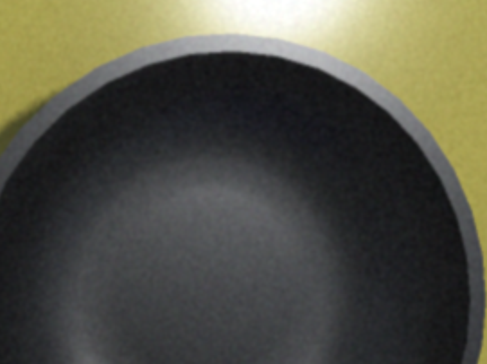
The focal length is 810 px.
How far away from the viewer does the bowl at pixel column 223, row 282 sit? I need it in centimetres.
15.8 centimetres

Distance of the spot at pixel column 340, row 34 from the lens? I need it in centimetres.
16.4 centimetres

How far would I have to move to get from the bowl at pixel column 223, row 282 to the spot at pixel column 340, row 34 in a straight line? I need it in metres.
0.055 metres

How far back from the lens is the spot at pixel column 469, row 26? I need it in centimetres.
17.2 centimetres

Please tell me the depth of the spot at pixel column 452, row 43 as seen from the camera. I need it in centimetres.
17.1 centimetres

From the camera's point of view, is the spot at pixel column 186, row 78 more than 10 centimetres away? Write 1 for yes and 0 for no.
1

